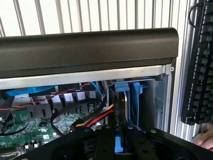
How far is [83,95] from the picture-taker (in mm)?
214

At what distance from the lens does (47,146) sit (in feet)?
0.265

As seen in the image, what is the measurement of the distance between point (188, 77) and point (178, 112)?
0.345ft

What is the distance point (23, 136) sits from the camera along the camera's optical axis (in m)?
0.313

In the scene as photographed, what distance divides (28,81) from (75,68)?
0.049 metres

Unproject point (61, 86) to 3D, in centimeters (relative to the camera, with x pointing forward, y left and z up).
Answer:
(20.0, 6.8, -0.7)

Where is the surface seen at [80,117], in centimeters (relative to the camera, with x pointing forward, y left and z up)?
(31.6, 6.4, -8.8)

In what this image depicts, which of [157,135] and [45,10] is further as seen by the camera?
[45,10]

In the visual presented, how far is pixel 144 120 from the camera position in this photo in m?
0.232

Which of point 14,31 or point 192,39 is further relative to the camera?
point 192,39

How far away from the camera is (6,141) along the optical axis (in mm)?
311

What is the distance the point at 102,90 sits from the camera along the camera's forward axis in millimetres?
212

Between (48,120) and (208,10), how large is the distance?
1.395ft

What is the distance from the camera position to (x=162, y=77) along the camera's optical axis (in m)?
0.158

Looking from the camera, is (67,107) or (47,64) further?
(67,107)

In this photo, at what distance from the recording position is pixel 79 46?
125mm
